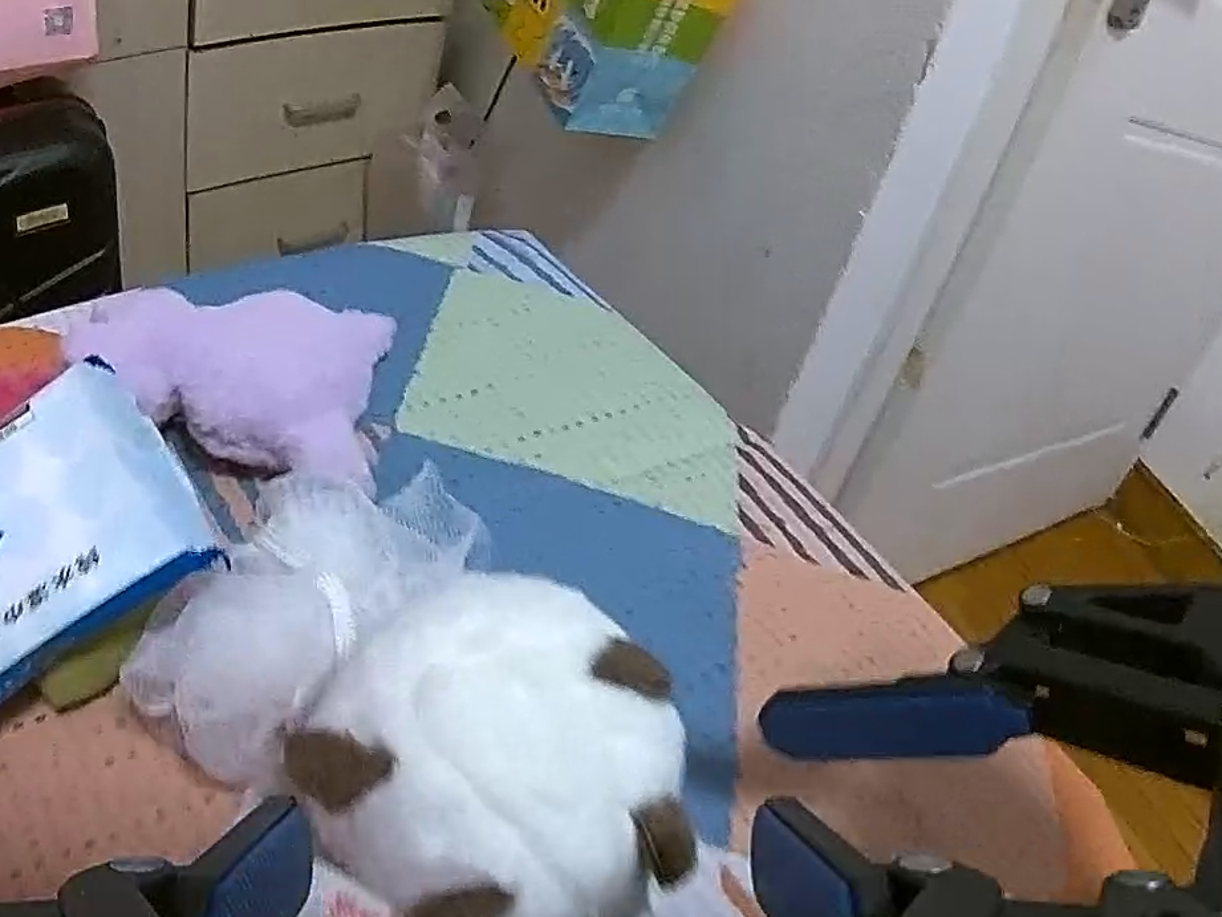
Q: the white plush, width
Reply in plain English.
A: I'd put it at 2.9 inches.
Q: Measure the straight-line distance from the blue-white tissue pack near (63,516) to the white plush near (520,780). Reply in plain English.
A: Somewhere around 4.8 inches.
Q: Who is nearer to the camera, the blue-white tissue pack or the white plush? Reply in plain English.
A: The white plush is nearer.
